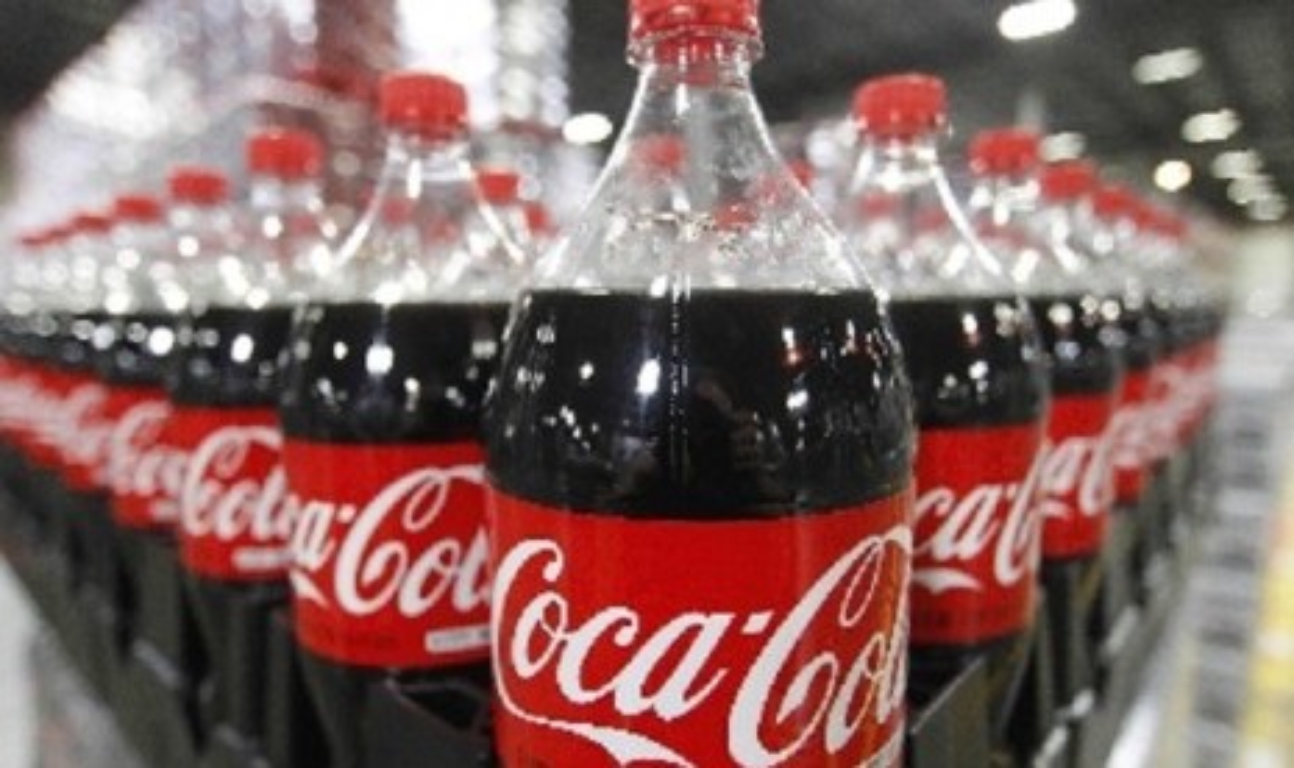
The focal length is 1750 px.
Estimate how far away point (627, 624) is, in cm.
45.1
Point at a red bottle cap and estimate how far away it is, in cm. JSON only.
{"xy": [424, 104], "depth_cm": 61.4}
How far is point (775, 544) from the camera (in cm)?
44.6
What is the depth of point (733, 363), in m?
0.459
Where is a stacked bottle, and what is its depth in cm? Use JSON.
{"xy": [955, 393], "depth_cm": 58.0}
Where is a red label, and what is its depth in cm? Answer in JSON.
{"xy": [390, 552], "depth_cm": 56.5}
